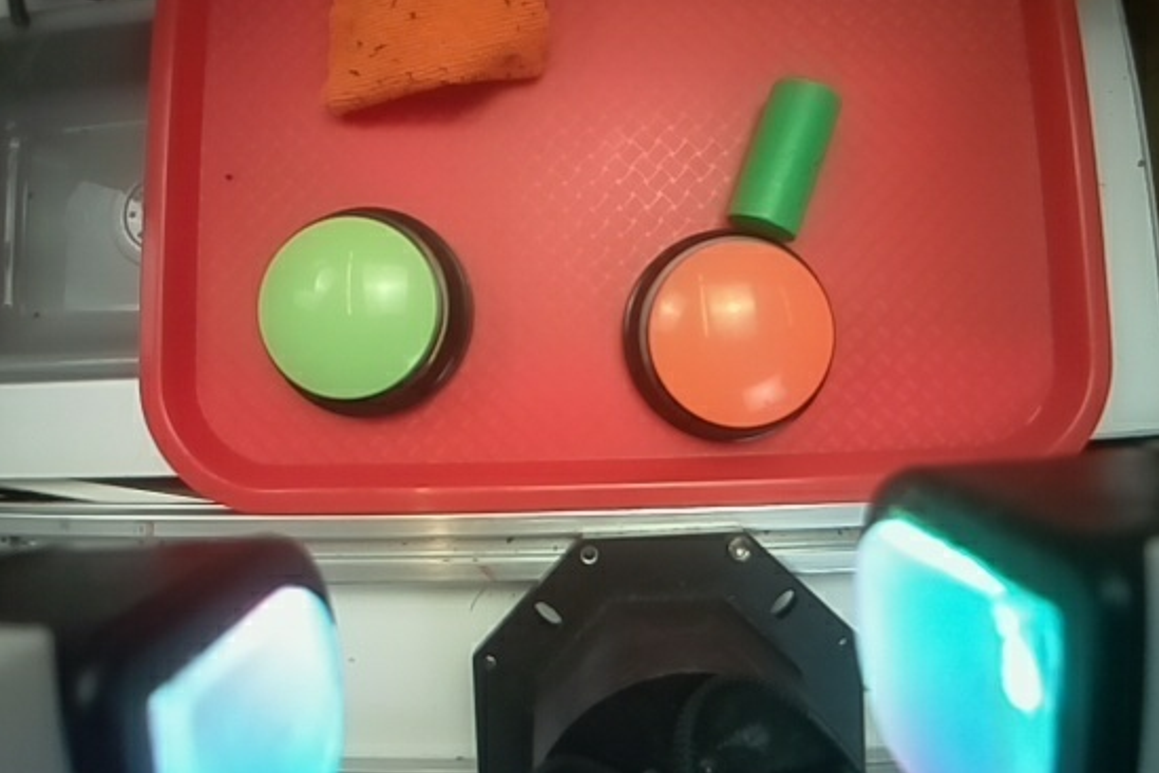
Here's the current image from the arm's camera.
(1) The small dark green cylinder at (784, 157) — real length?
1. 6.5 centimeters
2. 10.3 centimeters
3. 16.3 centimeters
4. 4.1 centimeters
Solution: 1.
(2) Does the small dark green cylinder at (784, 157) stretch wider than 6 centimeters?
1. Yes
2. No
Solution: 2.
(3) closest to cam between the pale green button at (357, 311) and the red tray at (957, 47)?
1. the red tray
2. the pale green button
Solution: 2.
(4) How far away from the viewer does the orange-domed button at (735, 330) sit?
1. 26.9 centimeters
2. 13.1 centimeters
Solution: 1.
